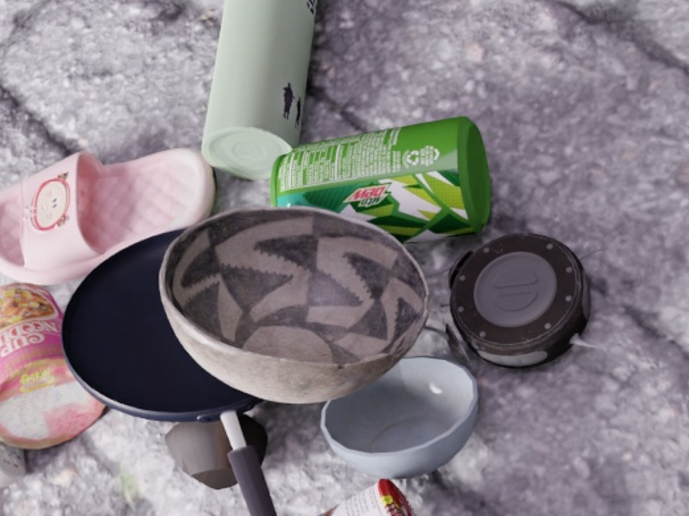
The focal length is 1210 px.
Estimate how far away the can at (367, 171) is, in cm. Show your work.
Edge pixels: (270, 203), (489, 167)
Real span: about 16.0 cm
Span in the image = sqrt((489 - 270)^2 + (203 - 167)^2) = 222 px
Depth = focal length * real span / span in the image = 1210 * 16.0 / 222 = 87.2 cm
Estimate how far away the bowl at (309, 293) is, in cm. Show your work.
Edge pixels: (160, 298), (429, 298)
Real span: about 18.0 cm
Span in the image = 429 - 160 = 269 px
Depth = focal length * real span / span in the image = 1210 * 18.0 / 269 = 81.0 cm
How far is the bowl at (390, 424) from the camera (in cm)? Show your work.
Edge pixels: (320, 416), (478, 416)
Real span: about 10.6 cm
Span in the image = 478 - 320 = 158 px
Depth = focal length * real span / span in the image = 1210 * 10.6 / 158 = 81.2 cm
